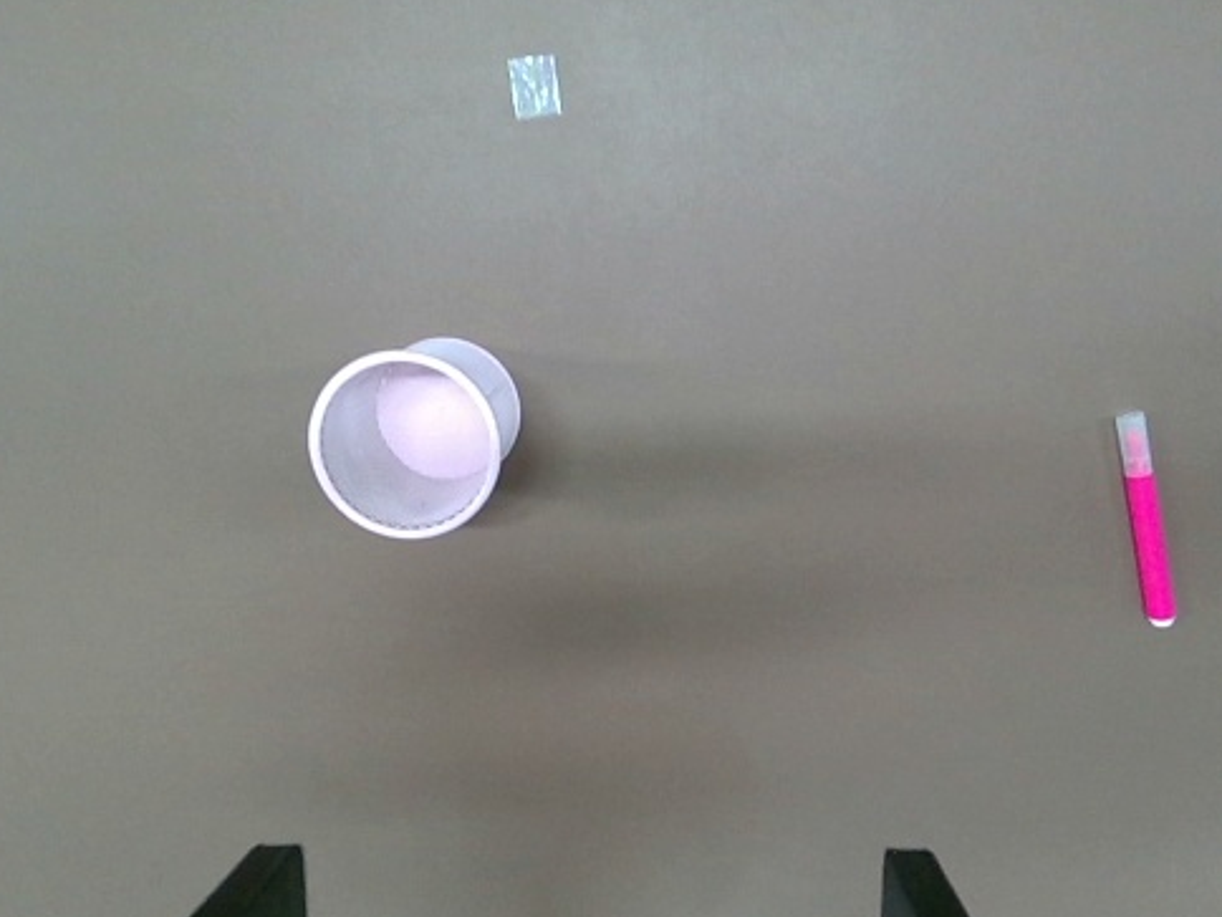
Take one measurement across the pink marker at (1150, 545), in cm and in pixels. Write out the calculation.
Actual span ≈ 13.2 cm
Endpoints: (1129, 412), (1163, 627)
Apparent span = √((1163 - 1129)² + (627 - 412)²) = 218 px
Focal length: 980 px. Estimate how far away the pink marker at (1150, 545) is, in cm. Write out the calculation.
Distance = focal length · actual span / apparent span = 980 · 13.2 / 218 = 59.3 cm
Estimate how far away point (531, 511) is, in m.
0.567
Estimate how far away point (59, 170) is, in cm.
51.7
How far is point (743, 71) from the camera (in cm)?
50.5
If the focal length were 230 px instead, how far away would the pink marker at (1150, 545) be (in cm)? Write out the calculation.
Distance = focal length · actual span / apparent span = 230 · 13.2 / 218 = 13.9 cm
